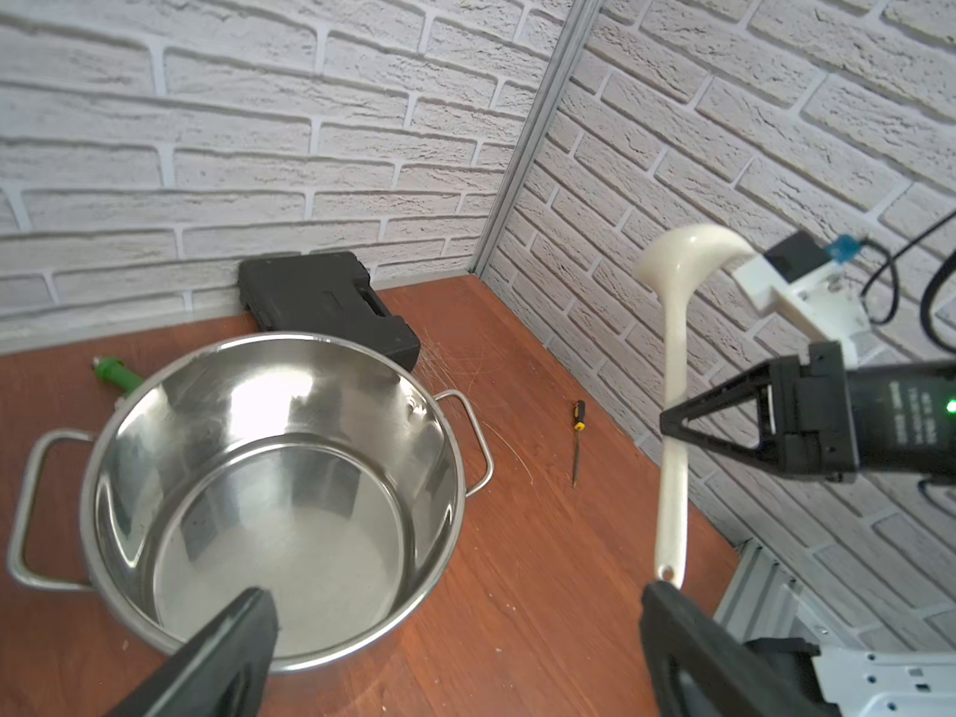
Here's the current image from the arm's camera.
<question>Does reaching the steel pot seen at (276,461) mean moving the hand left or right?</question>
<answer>Left.</answer>
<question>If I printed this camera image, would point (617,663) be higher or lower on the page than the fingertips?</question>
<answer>Lower.</answer>
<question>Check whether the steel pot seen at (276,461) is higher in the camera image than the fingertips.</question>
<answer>Yes.</answer>
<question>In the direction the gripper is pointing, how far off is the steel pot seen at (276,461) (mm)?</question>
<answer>292 millimeters.</answer>
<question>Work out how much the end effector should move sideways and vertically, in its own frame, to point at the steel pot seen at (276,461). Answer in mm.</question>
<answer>205 millimeters left, then 199 millimeters down.</answer>
